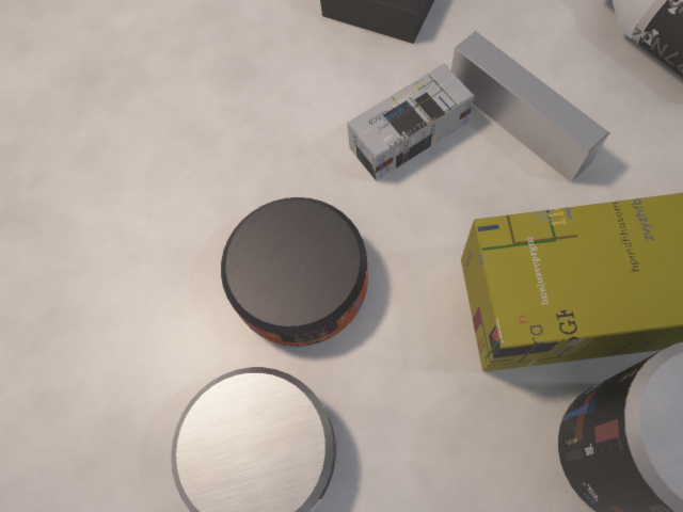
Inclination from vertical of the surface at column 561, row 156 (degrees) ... 0
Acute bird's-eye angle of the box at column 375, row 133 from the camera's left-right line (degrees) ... 34
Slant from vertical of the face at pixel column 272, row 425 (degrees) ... 90
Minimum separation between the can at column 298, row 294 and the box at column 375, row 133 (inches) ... 1.6
